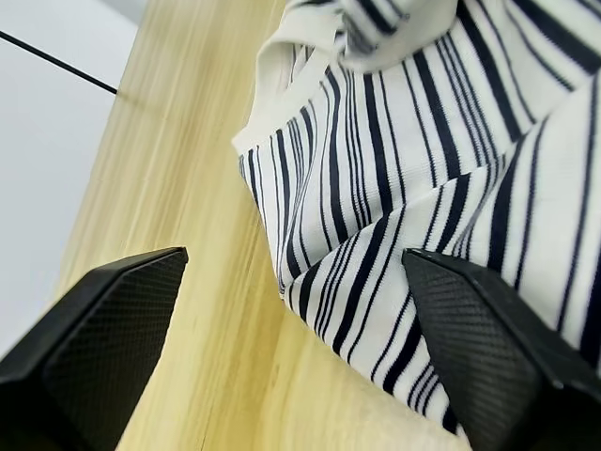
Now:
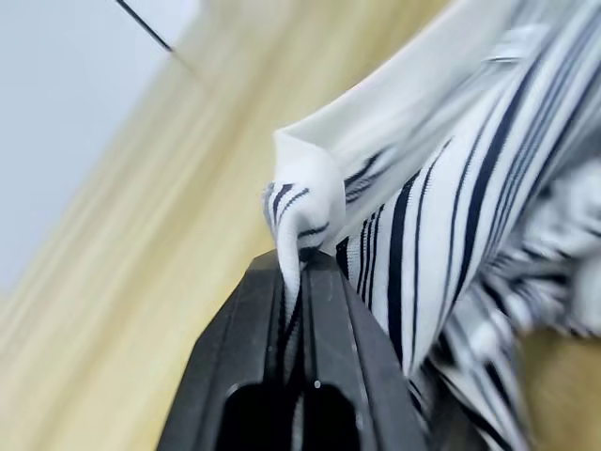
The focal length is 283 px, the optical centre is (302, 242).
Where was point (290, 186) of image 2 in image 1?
moved
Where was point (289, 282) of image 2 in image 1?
moved
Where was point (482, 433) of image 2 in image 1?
out of view
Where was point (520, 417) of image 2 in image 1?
out of view
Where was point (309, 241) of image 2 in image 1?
moved
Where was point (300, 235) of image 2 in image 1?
moved
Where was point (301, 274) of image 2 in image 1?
moved
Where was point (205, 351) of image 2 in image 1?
on the gripper
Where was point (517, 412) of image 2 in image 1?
out of view
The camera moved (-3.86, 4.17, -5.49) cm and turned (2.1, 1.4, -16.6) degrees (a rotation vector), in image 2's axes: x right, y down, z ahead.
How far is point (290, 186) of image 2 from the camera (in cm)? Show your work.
In image 1: it moved, so can't triangulate
Depth by eye ≈ 8.4 cm
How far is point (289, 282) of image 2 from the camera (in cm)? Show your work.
In image 1: it moved, so can't triangulate
Depth by eye ≈ 6.8 cm
